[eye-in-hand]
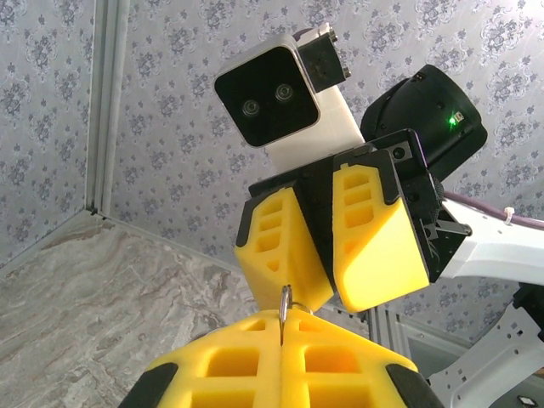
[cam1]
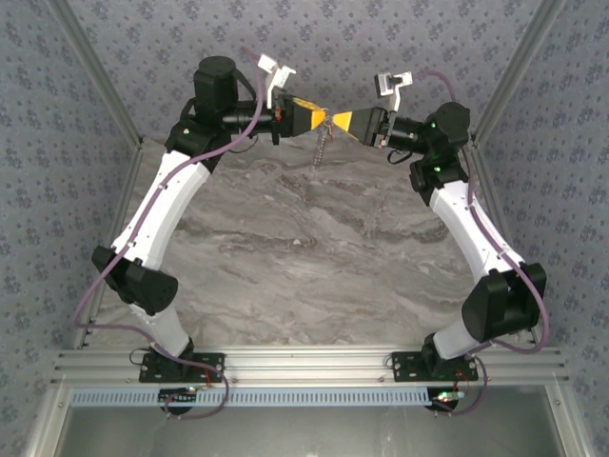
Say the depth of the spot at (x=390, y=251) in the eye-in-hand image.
roughly 110mm

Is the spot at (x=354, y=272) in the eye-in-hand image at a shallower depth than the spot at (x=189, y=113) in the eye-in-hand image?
yes

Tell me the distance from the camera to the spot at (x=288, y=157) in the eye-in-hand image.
roughly 189mm

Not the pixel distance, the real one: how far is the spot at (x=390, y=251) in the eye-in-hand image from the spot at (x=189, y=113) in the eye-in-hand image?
roughly 654mm

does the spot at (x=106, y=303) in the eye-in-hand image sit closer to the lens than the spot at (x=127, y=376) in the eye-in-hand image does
no

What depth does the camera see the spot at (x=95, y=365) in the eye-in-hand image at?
roughly 509mm

